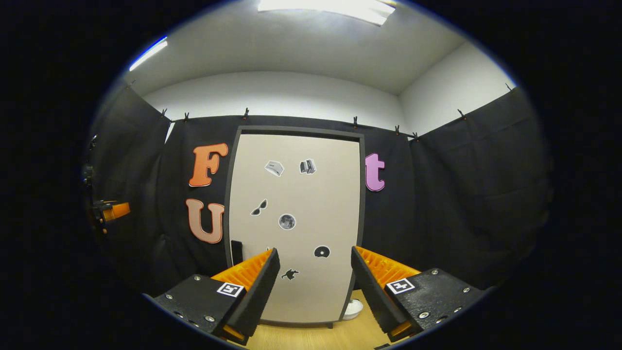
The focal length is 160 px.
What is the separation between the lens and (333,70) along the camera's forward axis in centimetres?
157.9

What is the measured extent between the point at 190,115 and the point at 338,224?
193.2 cm

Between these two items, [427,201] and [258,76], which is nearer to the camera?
[427,201]

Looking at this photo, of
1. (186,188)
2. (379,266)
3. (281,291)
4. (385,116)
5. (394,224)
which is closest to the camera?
(379,266)

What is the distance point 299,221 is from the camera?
1.344 ft

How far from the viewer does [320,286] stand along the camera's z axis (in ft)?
1.24

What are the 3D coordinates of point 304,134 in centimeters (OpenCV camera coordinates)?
(-2.4, -15.3, 46.4)

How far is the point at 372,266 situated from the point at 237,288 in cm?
9.9

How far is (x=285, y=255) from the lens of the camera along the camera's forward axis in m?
0.39

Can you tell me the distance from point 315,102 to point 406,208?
1577 mm

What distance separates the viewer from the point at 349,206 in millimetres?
437

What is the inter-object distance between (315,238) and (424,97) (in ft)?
6.79

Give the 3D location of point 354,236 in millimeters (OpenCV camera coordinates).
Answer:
(122, 194, 419)

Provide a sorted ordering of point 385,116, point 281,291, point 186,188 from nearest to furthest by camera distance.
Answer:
point 281,291 → point 186,188 → point 385,116

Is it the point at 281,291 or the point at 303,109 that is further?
the point at 303,109

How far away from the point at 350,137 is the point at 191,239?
120.1 centimetres

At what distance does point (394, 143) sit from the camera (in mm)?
1376

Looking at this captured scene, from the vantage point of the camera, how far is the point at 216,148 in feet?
3.10

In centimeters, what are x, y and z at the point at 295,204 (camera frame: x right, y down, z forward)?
(-4.6, 8.1, 41.7)

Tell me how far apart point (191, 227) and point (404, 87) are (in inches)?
117.17

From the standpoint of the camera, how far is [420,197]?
3.663 feet

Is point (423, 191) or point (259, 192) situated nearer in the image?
point (259, 192)

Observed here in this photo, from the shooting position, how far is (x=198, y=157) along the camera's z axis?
35.35 inches
